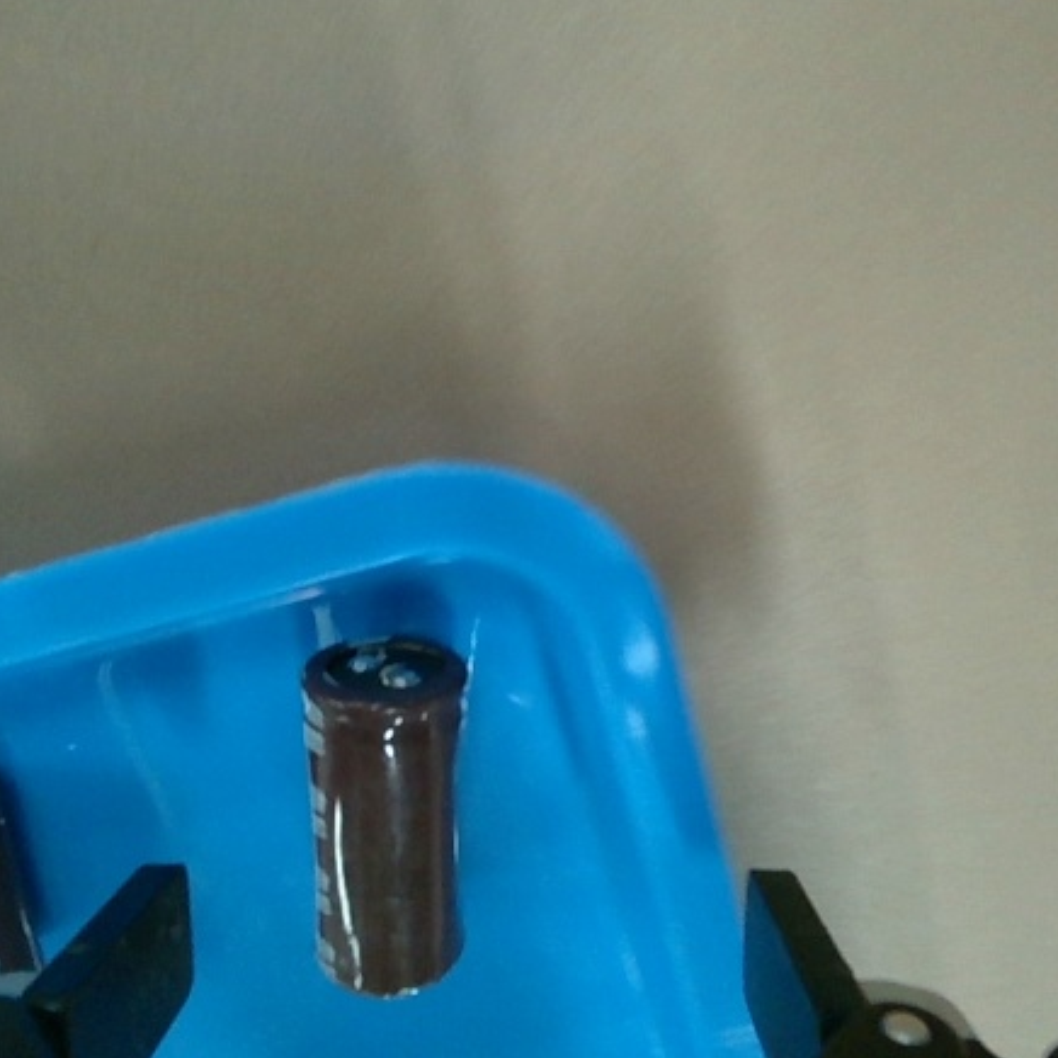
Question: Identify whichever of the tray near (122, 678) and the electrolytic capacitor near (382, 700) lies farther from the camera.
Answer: That would be the tray.

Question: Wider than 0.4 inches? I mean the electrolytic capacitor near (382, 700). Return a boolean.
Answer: true

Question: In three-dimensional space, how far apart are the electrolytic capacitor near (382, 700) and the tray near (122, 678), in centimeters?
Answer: roughly 7 centimeters

